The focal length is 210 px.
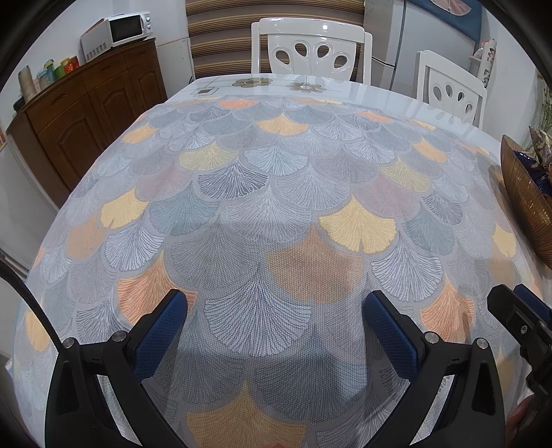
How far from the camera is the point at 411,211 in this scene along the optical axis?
0.14 metres

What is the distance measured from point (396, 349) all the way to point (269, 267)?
0.259ft

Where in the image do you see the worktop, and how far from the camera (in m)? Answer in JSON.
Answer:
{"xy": [276, 193], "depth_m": 0.152}

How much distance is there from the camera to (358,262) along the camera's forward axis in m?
0.12

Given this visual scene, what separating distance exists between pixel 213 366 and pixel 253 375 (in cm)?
2.0

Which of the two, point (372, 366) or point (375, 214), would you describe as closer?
point (372, 366)

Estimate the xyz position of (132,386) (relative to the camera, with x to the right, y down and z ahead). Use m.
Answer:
(-0.041, 0.046, 0.039)

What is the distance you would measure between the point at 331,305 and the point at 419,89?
0.70 metres

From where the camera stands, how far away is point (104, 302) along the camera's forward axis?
100 millimetres

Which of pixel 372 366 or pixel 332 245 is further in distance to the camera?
pixel 332 245

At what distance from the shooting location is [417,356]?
53 mm

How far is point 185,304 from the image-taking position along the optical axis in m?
0.10

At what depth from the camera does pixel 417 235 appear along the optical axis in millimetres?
131

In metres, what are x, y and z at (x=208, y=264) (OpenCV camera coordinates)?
(-0.038, 0.020, 0.119)

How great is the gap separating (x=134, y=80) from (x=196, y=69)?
1.863 feet

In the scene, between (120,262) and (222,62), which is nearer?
(120,262)

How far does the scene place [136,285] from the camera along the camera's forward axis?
0.358ft

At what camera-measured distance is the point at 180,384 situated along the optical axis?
79 mm
